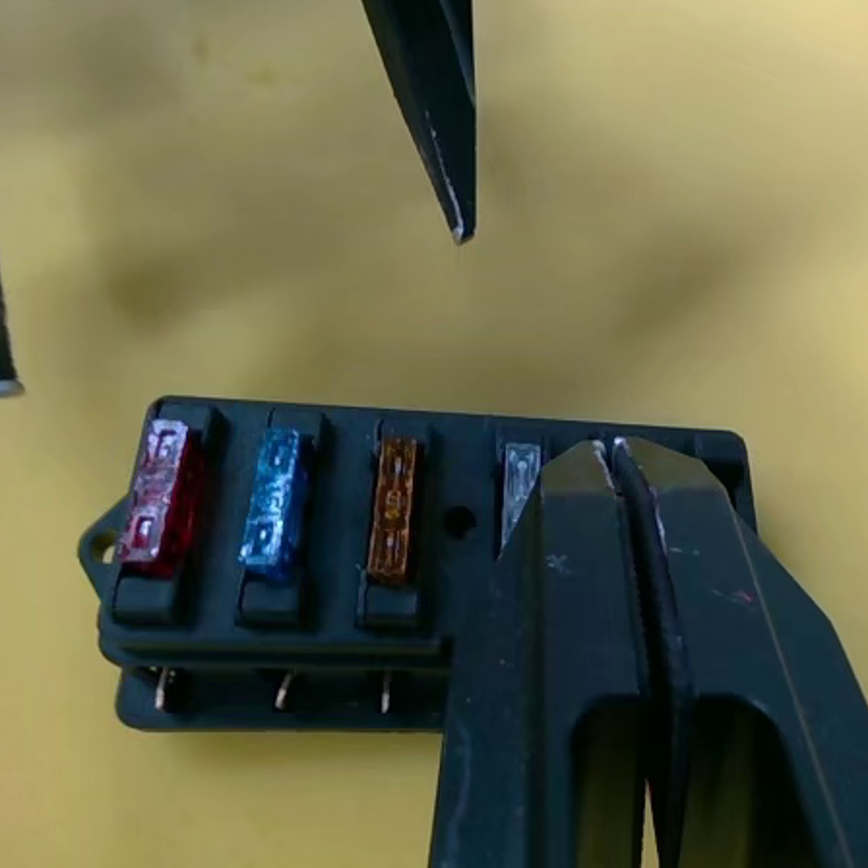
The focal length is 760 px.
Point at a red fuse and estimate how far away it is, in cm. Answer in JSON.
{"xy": [167, 485], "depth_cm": 11.0}
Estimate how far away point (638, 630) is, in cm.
6.1
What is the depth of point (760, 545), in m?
0.07
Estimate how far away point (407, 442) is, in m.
0.12
